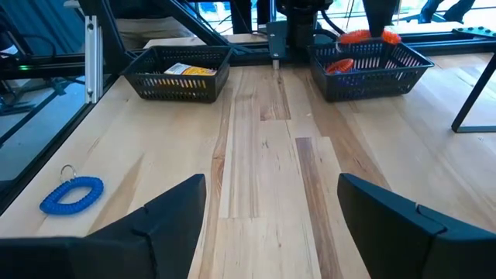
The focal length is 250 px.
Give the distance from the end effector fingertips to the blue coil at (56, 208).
From the fingertips, the distance to the blue coil at (56, 208) comes to 259 mm.
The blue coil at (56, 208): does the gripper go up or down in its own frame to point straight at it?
In the gripper's frame, the vertical direction toward the blue coil at (56, 208) is down.
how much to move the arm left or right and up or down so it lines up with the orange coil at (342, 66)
The in-plane displacement between the gripper axis and the orange coil at (342, 66) amounts to 130 mm to the right and 24 mm up.
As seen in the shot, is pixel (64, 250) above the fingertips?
No.
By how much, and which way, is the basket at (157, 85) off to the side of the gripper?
The left/right gap between the gripper fingers and the basket at (157, 85) measures 158 mm to the left.
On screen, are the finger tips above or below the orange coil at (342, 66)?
The finger tips appear below the orange coil at (342, 66) in the picture.
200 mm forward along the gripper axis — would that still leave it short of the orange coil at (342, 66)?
Yes
